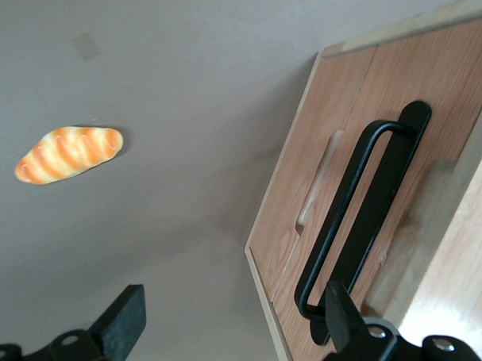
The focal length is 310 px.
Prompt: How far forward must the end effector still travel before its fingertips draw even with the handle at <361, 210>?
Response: 3.0 inches

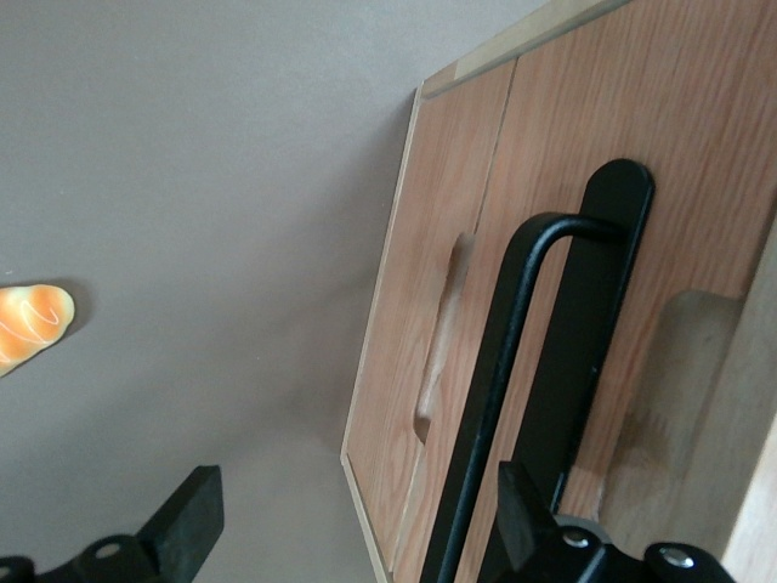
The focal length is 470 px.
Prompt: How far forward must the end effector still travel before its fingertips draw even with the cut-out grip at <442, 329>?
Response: 3.9 inches

